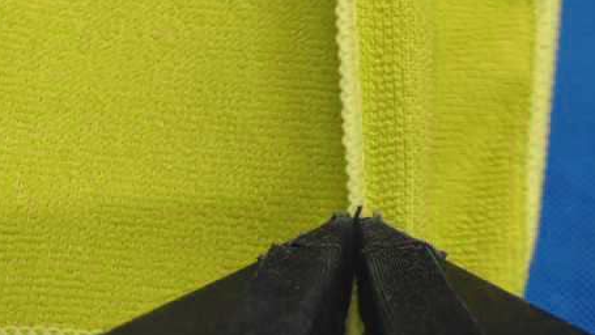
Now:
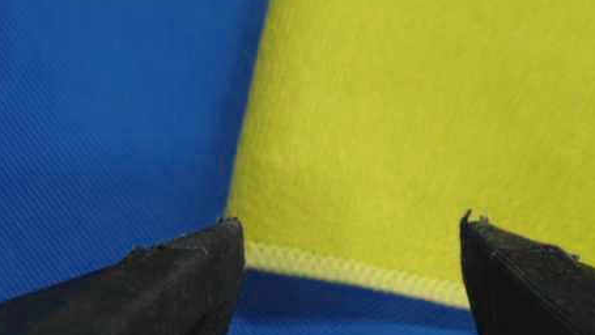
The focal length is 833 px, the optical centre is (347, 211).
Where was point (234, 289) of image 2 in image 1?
on the gripper
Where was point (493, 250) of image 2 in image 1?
on the gripper
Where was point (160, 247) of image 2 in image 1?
on the gripper
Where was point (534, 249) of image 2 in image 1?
on the gripper
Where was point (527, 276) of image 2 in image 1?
on the gripper
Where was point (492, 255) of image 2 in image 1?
on the gripper
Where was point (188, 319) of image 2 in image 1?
on the gripper
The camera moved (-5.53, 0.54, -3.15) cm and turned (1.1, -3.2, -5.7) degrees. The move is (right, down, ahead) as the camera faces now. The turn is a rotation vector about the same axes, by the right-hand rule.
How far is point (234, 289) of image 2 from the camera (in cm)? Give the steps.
Match in image 1: it moves with the camera, so can't triangulate
Estimated depth: about 15.8 cm
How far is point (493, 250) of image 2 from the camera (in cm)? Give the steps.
Match in image 1: it moves with the camera, so can't triangulate
Estimated depth: about 14.0 cm
